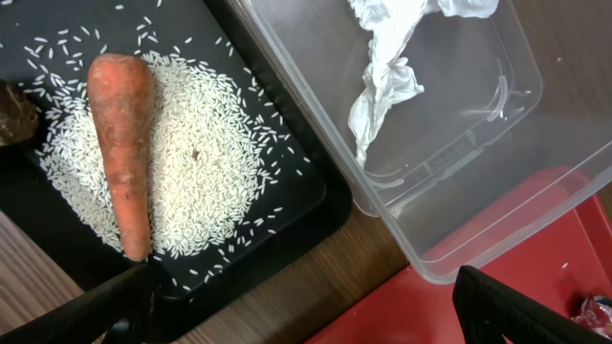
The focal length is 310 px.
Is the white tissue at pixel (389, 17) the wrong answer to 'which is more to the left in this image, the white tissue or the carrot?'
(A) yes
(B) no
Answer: A
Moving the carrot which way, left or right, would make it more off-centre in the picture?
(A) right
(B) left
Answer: B
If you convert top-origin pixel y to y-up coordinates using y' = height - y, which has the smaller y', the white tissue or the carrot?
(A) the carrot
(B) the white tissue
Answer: A
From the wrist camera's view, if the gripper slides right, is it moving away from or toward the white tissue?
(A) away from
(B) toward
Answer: B
